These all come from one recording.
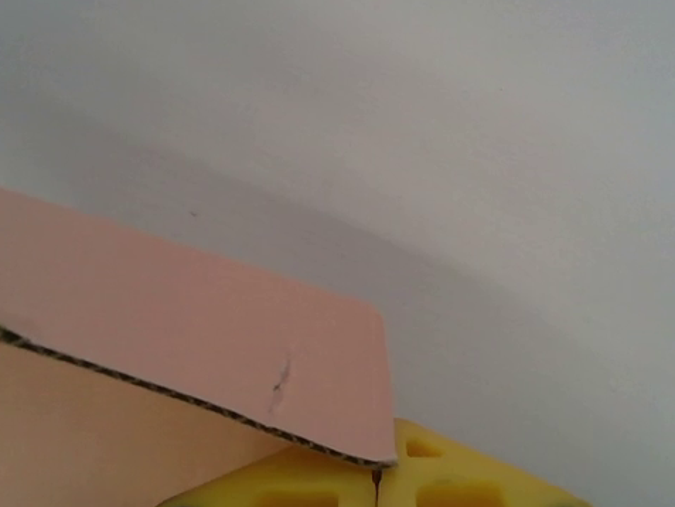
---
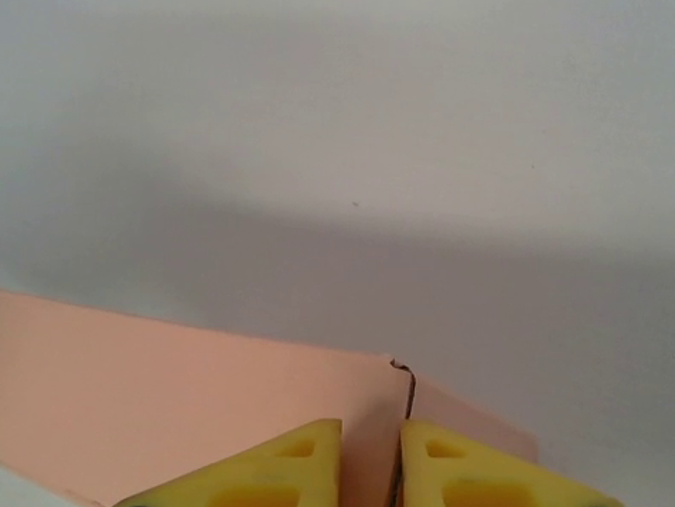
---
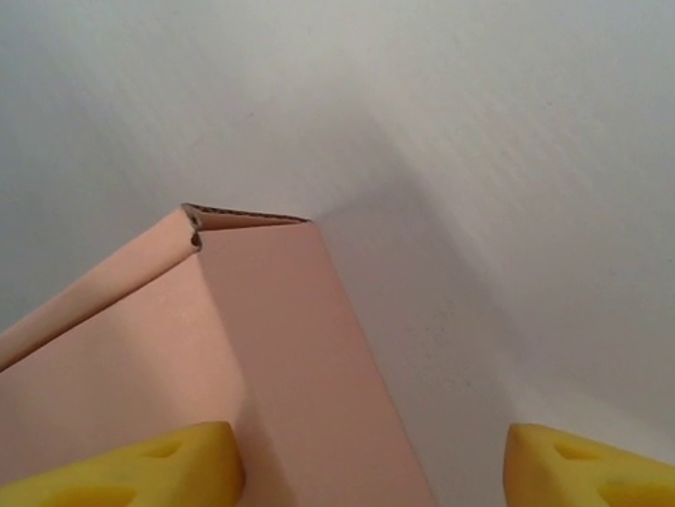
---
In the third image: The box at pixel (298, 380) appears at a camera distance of 3.9 inches.
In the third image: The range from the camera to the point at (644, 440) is 3.9 inches.
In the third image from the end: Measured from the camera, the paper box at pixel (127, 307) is 3.3 inches away.
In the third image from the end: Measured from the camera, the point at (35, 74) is 9.2 inches away.
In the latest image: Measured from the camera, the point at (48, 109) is 7.0 inches away.
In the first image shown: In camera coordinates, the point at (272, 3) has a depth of 10.2 inches.
